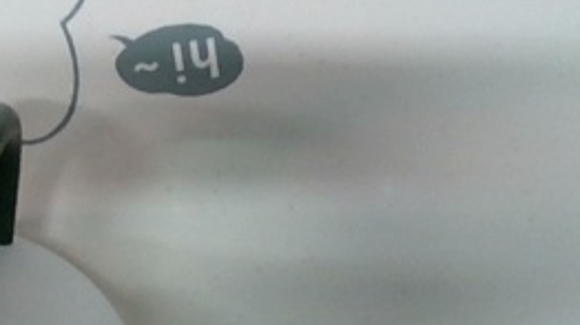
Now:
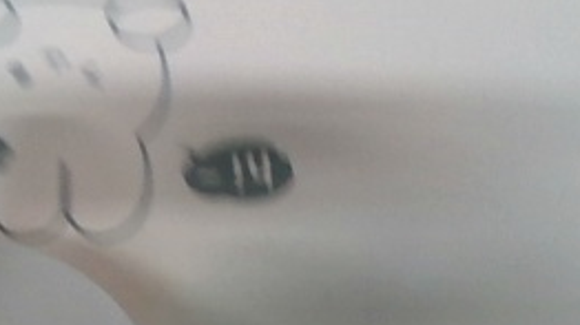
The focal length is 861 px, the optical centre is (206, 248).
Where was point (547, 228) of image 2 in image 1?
[544, 124]
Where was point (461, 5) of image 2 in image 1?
out of view
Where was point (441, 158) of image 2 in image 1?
[418, 42]
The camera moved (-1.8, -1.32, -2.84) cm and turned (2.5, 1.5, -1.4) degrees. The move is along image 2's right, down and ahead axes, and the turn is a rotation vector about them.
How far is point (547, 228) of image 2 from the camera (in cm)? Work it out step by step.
In image 1: (544, 124)
Lens distortion: small
Without the rotation = (544, 124) rotated by (-2.5, -1.5, 1.4) degrees = (519, 171)
Shift in y = 171 − 228 = -57 px
Pixels from centre = 171 − 248 = -77 px
Depth = (focal length × move down − pixels from centre × move ahead) / shift = (861 × (-1.32) − (-77) × (-2.84)) / (-57) = (-1136.52 − 218.68) / (-57) = -1355.2 / (-57) = 23.8 cm
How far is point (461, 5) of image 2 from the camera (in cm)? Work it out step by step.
In image 1: out of view, so can't triangulate
Depth by eye ≈ 21.4 cm
